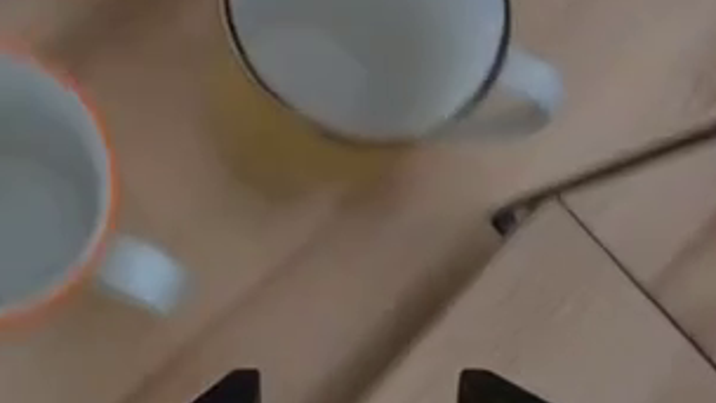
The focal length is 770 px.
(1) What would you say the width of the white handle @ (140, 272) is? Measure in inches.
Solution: Looks like 1.1 inches.
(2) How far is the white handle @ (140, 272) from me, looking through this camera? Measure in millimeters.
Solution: That's 239 millimeters.
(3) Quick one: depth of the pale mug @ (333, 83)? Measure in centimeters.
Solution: Maybe 35.9 centimeters.
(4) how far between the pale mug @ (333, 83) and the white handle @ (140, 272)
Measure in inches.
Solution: They're about 6.4 inches apart.
